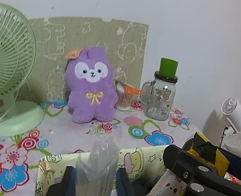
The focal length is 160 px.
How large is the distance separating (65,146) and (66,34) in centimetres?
32.8

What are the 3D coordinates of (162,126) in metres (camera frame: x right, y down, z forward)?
(0.125, 0.080, 0.466)

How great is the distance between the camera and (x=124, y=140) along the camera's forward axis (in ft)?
1.258

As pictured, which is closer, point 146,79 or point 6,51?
point 6,51

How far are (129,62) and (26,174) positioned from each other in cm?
45.1

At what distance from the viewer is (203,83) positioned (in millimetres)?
666

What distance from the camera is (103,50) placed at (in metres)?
0.492

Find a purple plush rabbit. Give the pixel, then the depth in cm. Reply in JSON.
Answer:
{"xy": [92, 87], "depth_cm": 41.5}

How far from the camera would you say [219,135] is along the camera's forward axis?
0.875 metres

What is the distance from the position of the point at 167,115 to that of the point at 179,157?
392mm

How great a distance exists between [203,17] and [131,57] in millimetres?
366

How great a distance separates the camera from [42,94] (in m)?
0.498

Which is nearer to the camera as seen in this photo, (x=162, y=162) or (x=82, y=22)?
(x=162, y=162)

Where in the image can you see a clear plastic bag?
[96, 179]

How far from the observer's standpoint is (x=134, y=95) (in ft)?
1.735

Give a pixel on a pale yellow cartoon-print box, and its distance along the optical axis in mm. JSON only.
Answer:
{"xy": [133, 155], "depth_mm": 216}

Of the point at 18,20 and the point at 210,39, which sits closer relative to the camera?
the point at 18,20

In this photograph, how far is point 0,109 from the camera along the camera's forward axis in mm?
393

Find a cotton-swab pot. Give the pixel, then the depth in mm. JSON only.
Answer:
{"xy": [124, 98], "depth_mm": 500}

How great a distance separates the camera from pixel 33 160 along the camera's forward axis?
27.6 centimetres

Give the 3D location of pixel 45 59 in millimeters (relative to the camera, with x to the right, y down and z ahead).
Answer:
(-226, -129, 458)
